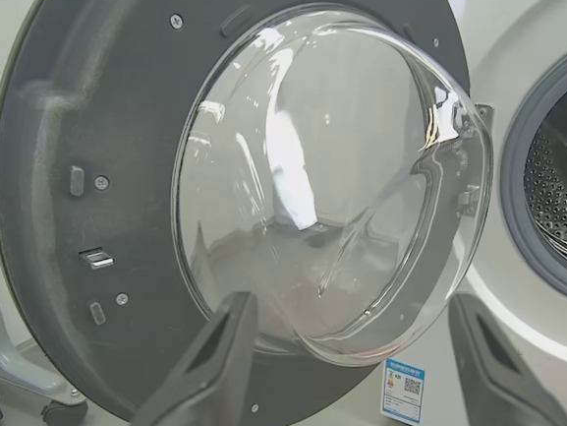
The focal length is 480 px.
Question: Looking at this photo, what's the depth of the spot at pixel x=398, y=405?
Answer: 745 mm.

Question: Where along the depth axis is the spot at pixel x=117, y=127, counting from the camera?
Answer: 294 mm.

Question: How far back from the lens is the spot at pixel x=475, y=361?
Answer: 79 mm.

Question: How far is the spot at pixel x=250, y=23 from where the picture was taken?
Answer: 329 mm.

Question: What's the range from the camera to the spot at pixel x=175, y=137?
Answer: 319 mm.

